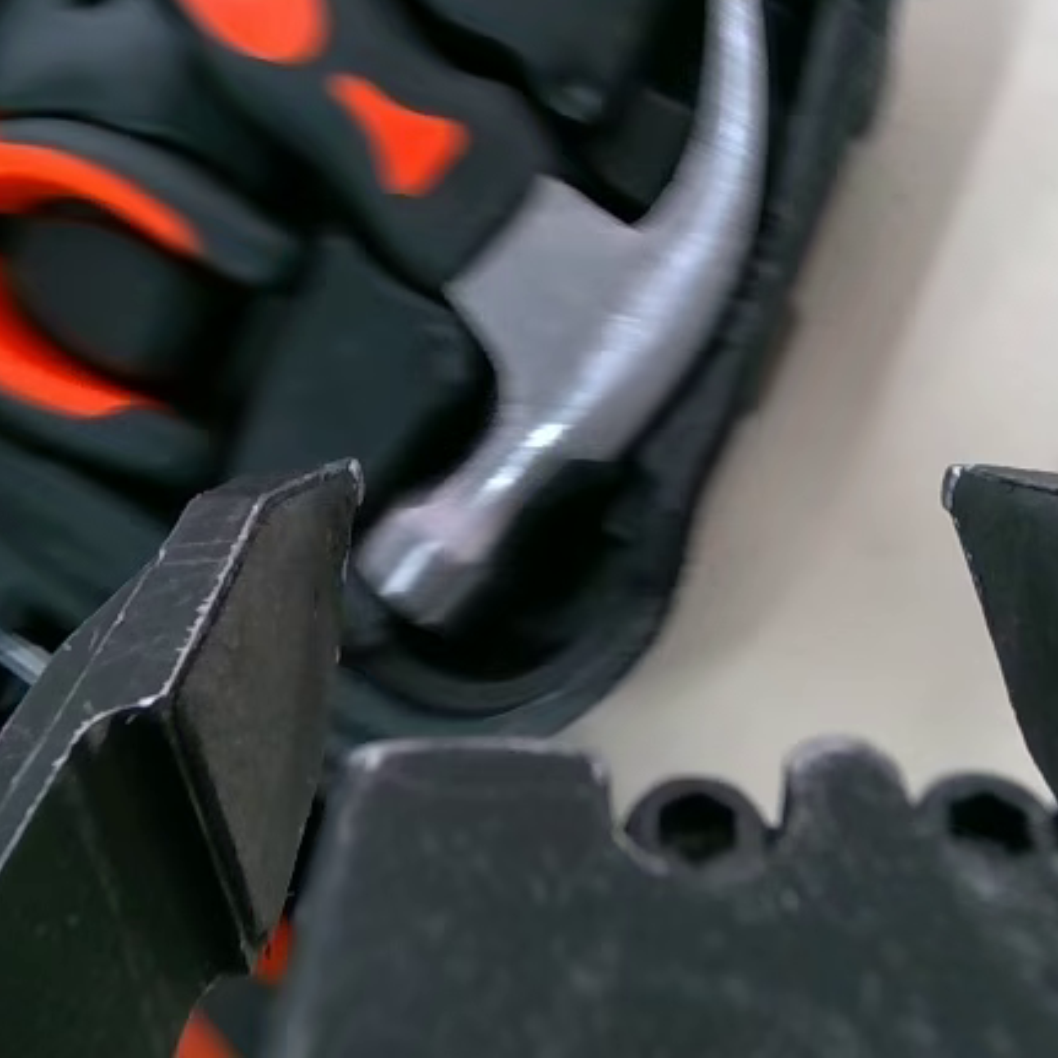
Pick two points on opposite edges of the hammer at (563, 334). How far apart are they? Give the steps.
Real span ≈ 8.7 cm
Edges: (376, 589), (766, 59)
Span in the image = √((766 - 376)² + (589 - 59)²) = 658 px
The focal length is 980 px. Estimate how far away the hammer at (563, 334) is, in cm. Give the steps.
Depth = focal length × real span / span in the image = 980 × 8.7 / 658 = 13.0 cm
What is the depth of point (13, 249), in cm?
17.1
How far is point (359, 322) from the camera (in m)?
0.147
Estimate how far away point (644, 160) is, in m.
0.137
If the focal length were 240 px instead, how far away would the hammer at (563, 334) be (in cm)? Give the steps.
Depth = focal length × real span / span in the image = 240 × 8.7 / 658 = 3.2 cm
